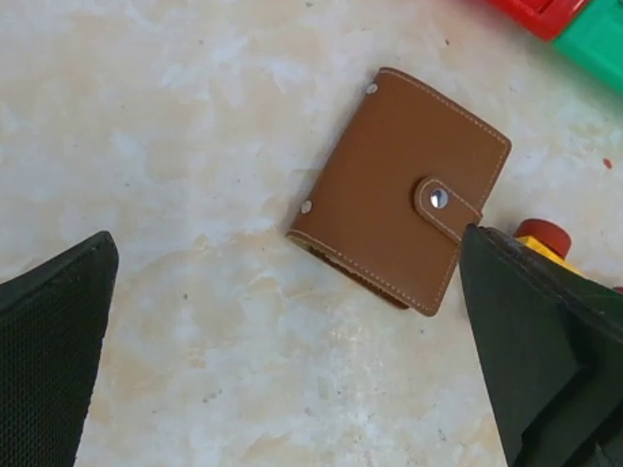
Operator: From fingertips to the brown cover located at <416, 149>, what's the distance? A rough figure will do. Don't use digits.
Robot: sixteen centimetres
